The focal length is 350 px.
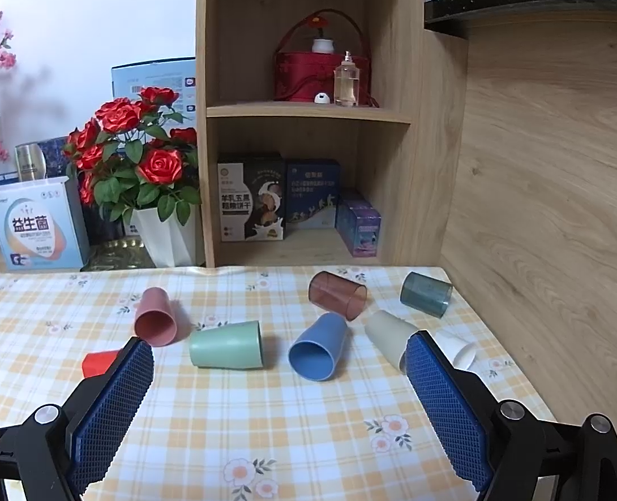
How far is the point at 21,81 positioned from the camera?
0.733 metres

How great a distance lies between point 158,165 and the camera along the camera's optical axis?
1.844ft

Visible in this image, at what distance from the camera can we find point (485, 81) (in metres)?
0.572

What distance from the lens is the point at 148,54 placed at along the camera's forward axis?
80.4 centimetres

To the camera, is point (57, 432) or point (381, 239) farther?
point (381, 239)

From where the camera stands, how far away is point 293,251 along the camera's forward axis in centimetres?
90.7

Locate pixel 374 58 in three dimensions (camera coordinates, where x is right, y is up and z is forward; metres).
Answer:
(0.180, 0.494, 0.799)

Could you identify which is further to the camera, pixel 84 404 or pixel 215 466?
pixel 215 466

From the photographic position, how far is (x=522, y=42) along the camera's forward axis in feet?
1.452

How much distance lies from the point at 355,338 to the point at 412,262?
313 millimetres

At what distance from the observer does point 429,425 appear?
16.50 inches

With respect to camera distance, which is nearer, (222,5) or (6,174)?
(222,5)

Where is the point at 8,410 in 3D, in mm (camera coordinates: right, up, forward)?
(-440, -244, 335)

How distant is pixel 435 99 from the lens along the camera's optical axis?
0.645 metres

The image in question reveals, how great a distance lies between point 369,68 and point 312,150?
29.6cm

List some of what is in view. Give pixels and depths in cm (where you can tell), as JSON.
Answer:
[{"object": "brown clear cup", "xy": [337, 294]}, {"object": "grey clear cup", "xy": [425, 293]}, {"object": "green cup", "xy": [227, 345], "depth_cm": 47.4}, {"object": "white cup", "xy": [458, 349], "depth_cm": 48.8}, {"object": "blue cup", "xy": [319, 346]}, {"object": "beige cup", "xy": [390, 339], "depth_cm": 51.8}]

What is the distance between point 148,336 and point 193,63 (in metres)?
0.678

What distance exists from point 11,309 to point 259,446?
605 mm
